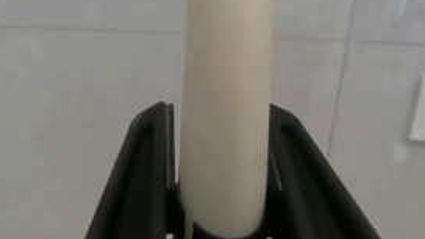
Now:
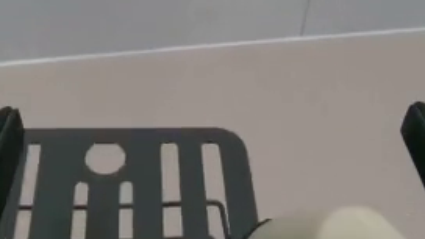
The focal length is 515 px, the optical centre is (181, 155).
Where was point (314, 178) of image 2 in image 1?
out of view
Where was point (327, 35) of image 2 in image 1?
out of view
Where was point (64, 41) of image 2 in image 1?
out of view
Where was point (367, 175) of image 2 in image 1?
out of view
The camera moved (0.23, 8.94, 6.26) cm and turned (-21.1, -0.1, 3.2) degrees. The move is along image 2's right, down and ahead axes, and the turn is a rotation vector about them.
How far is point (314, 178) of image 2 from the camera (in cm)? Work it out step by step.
In image 1: out of view, so can't triangulate
Estimated depth ~ 50.7 cm
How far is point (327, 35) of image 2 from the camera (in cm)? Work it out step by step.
In image 1: out of view, so can't triangulate
Estimated depth ~ 68.1 cm
